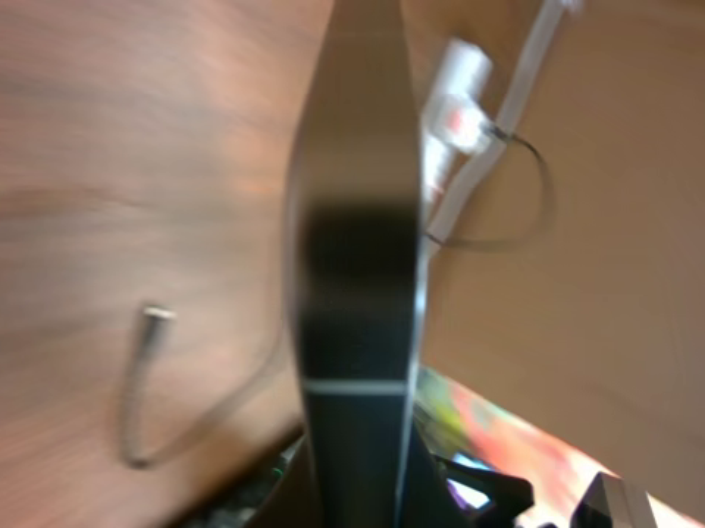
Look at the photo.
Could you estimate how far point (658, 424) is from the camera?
~31.7 in
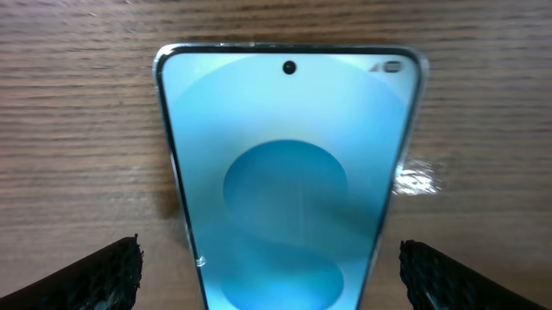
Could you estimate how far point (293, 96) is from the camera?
~3.0 in
